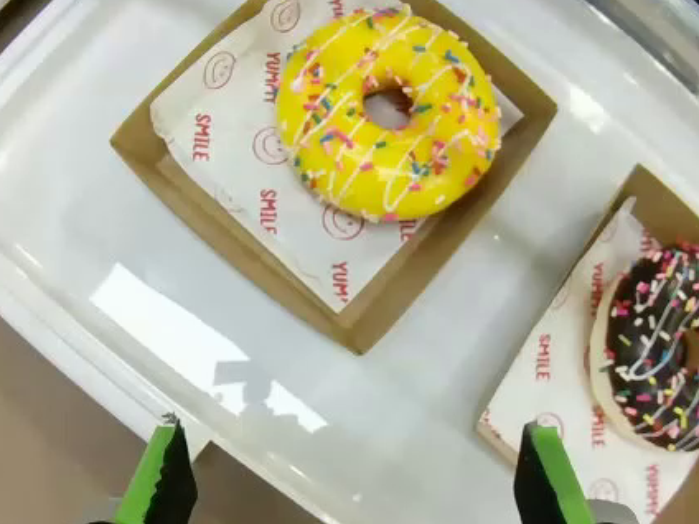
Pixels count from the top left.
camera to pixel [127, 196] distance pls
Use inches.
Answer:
9.6
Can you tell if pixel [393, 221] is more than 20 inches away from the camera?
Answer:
No.
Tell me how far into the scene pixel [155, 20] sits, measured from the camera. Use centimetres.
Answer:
25.9
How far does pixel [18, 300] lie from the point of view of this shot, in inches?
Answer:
8.3
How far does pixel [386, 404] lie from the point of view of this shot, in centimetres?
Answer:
24.5
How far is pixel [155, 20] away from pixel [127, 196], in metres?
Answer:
0.089
